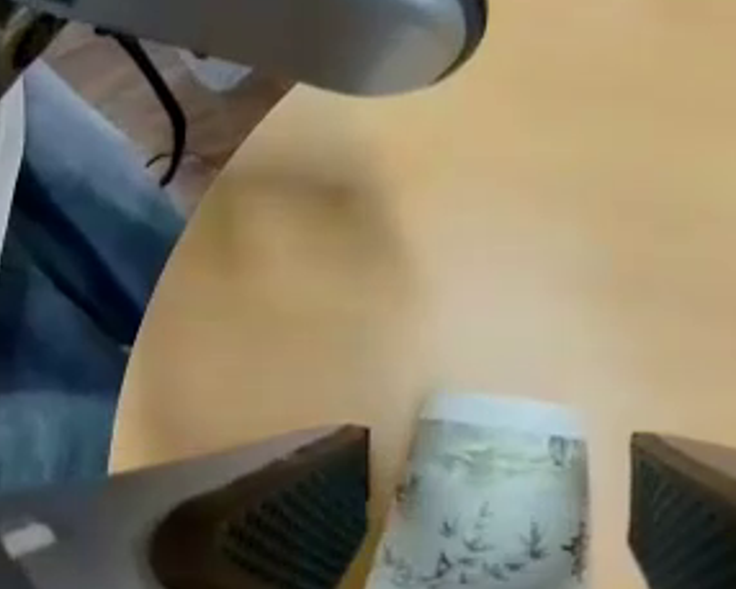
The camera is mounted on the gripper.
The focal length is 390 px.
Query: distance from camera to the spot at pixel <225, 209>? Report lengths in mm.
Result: ~201 millimetres
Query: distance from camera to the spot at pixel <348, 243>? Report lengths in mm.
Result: ~184 millimetres
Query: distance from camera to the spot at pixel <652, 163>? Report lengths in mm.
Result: ~167 millimetres
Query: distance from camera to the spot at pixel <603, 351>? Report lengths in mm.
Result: ~149 millimetres
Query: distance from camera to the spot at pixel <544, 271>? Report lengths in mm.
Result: ~163 millimetres
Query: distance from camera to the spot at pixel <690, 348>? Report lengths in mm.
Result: ~140 millimetres
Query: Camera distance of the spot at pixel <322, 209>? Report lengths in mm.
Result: ~191 millimetres
